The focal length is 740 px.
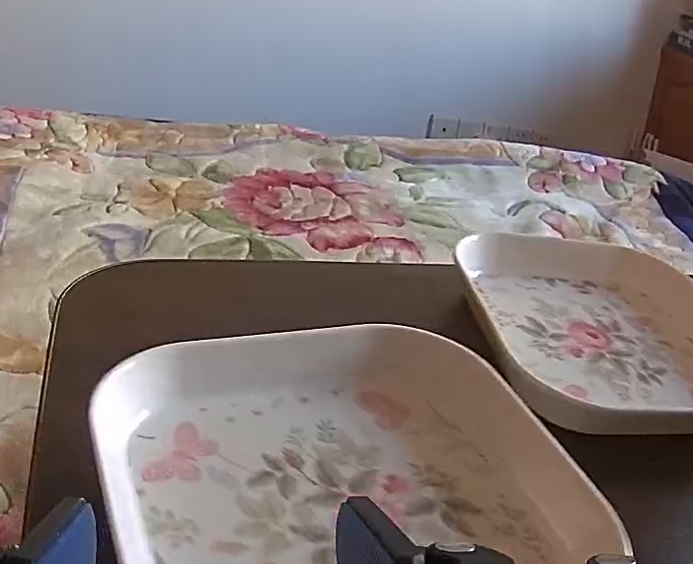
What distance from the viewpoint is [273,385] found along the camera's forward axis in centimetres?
25.9

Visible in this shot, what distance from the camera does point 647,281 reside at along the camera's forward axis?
39.3 centimetres

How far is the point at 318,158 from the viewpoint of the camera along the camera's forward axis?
1.242 metres

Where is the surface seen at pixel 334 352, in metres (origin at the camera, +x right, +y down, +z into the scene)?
(-0.004, 0.024, 0.258)

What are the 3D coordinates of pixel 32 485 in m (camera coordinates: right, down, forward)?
(-0.098, 0.064, 0.211)

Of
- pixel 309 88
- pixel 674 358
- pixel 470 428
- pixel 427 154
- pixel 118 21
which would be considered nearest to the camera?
pixel 470 428

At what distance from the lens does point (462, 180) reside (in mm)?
1271

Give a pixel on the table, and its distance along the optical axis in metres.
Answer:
[77, 332], 0.286 metres

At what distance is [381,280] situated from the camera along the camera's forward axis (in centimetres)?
36.3

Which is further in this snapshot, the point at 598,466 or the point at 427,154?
the point at 427,154

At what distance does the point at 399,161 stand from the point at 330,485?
1.118 metres

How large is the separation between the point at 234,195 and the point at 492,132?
4.234 ft

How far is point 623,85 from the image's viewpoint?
2.146 metres

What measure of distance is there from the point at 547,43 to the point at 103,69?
126.1cm

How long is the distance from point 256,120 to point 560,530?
1.901 m

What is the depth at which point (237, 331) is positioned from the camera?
0.304 meters

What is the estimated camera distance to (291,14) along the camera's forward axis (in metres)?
1.883

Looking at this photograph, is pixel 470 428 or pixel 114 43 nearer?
pixel 470 428
